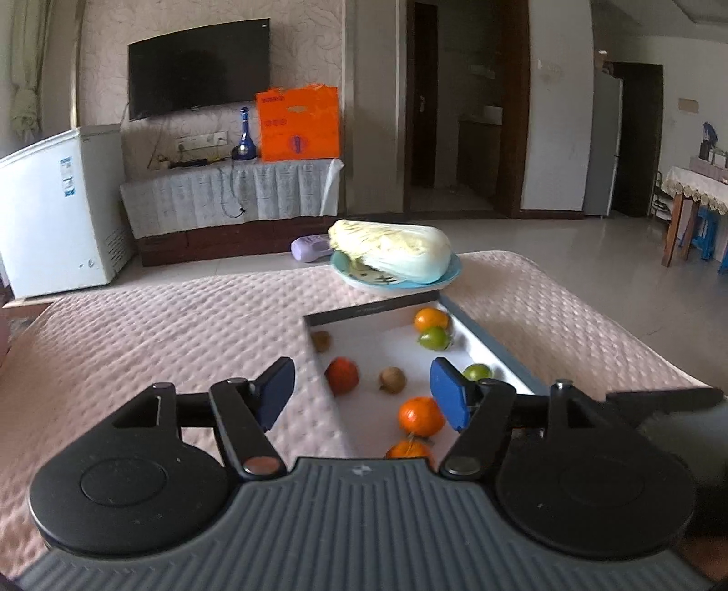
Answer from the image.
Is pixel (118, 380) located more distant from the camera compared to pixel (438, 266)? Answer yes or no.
No.
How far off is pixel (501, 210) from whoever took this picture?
2.74 m.
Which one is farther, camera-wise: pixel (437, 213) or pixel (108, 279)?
Pixel (437, 213).
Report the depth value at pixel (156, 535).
0.04 m.
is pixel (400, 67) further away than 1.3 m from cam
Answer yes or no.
Yes.
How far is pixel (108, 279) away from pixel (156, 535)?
1.97 m.
